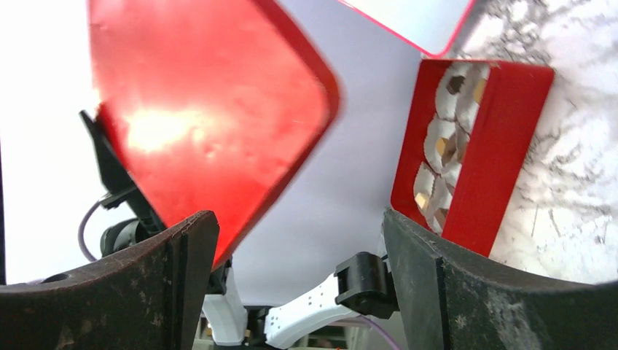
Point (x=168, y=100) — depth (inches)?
8.4
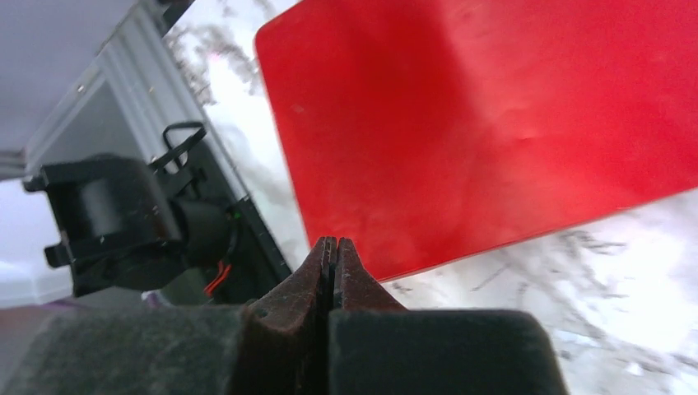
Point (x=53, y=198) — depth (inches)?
8.1
